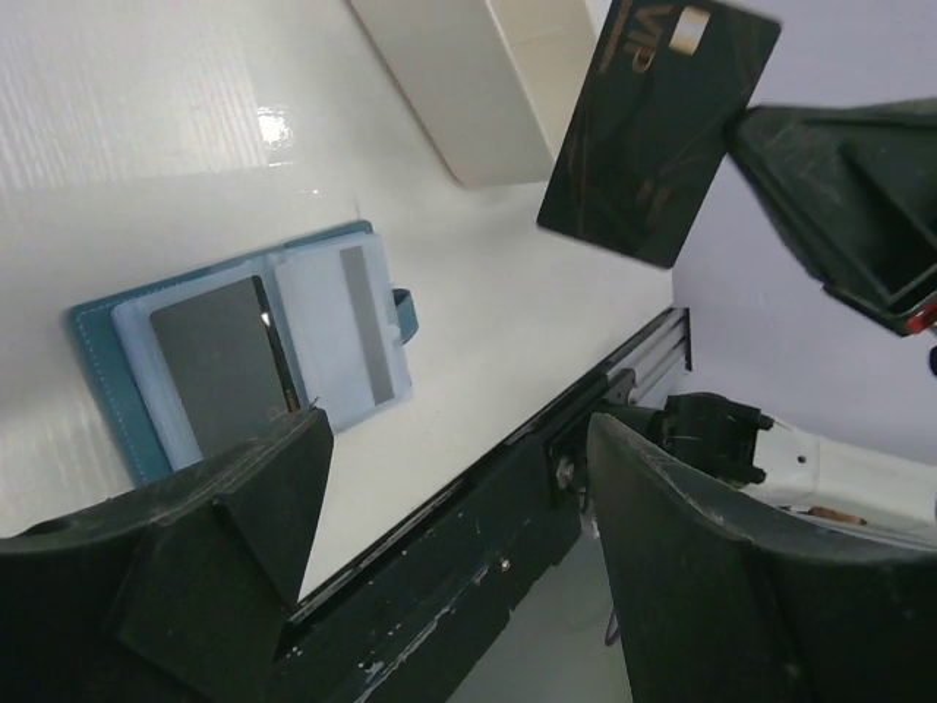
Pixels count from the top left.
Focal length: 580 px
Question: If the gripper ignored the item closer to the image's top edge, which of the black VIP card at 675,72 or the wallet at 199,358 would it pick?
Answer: The wallet.

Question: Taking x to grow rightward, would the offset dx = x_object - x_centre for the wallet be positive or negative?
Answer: Negative.

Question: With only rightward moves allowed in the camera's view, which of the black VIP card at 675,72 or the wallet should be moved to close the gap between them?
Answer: The wallet.

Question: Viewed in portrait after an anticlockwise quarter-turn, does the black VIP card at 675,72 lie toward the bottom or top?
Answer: Top.

